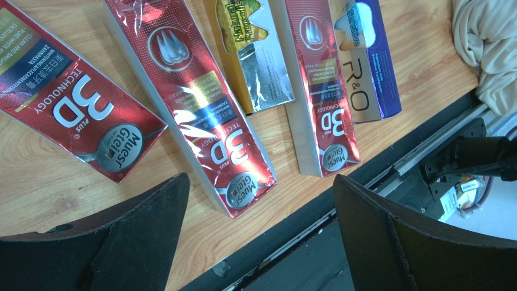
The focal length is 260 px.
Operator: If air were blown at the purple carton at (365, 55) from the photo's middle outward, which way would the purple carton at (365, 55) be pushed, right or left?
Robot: right
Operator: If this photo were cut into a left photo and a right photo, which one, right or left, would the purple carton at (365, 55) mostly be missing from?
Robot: left
